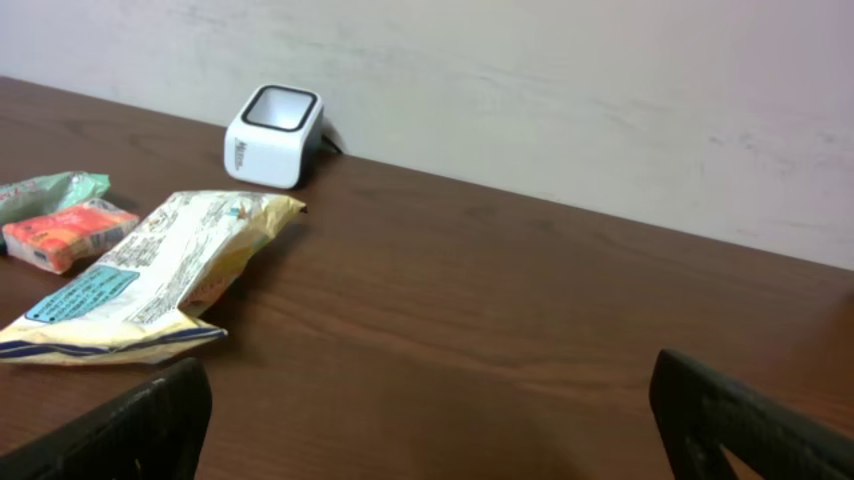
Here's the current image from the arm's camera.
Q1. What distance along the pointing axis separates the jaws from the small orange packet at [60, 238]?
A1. The approach-axis offset between the TCP and the small orange packet at [60, 238] is 213 millimeters.

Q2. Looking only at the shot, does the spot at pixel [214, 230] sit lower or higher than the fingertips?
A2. The spot at pixel [214, 230] is higher in the shot.

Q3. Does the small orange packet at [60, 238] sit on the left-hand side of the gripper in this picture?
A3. yes

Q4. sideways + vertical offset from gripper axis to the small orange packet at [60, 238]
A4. In gripper coordinates, pointing the fingers straight at the small orange packet at [60, 238] calls for a shift of 268 millimeters left and 59 millimeters down.

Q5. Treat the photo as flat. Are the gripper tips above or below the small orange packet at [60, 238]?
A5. In the photo, the gripper tips are below the small orange packet at [60, 238].

